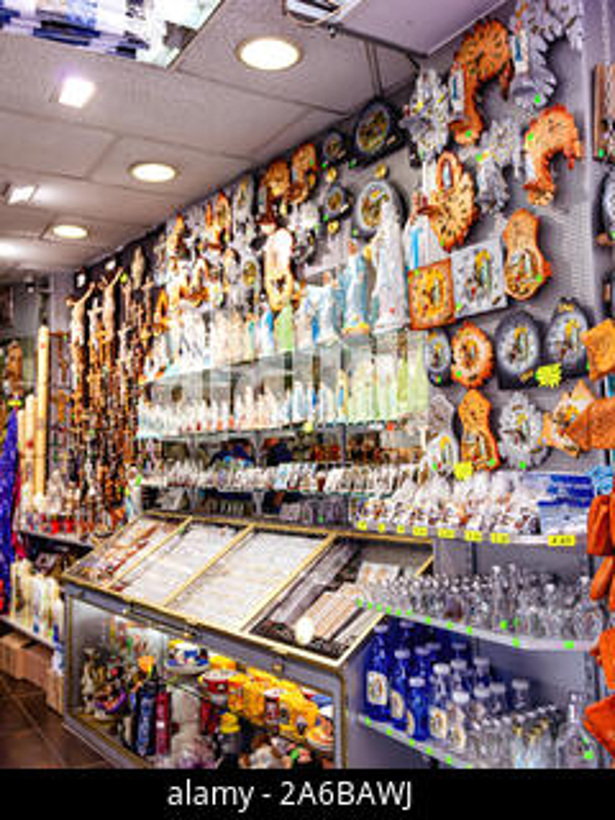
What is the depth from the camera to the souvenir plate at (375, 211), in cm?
354.3
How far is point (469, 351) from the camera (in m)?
2.80
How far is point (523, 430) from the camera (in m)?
2.61
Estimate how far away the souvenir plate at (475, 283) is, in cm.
277.5
